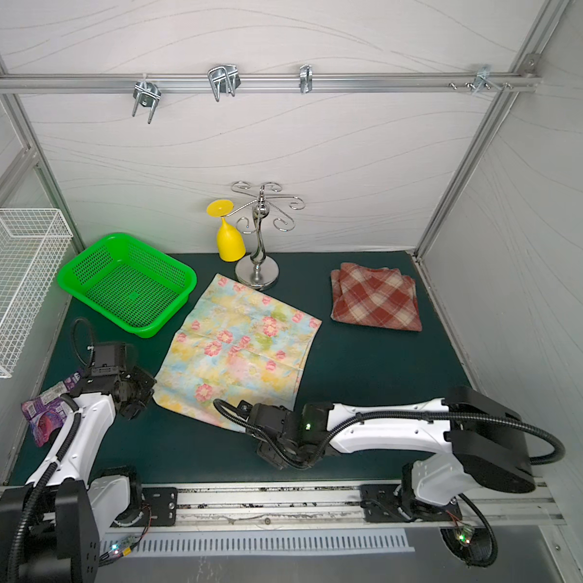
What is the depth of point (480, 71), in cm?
78.2
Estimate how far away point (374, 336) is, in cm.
104.3
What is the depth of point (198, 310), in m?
1.088
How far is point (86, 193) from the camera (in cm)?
107.2
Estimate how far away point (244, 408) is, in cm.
72.3
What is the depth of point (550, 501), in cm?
77.5
